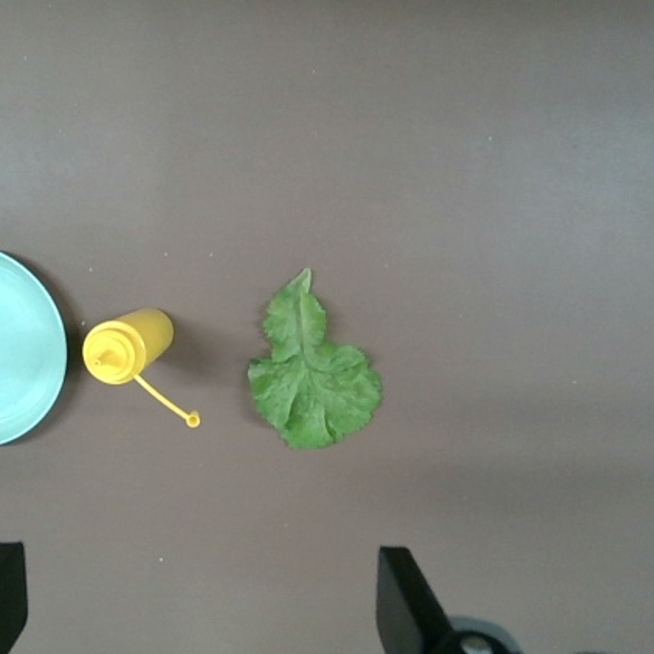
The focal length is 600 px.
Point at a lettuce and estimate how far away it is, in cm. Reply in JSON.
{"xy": [312, 375], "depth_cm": 57.1}
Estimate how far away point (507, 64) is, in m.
0.54
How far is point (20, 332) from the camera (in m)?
0.58
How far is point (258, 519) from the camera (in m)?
0.61
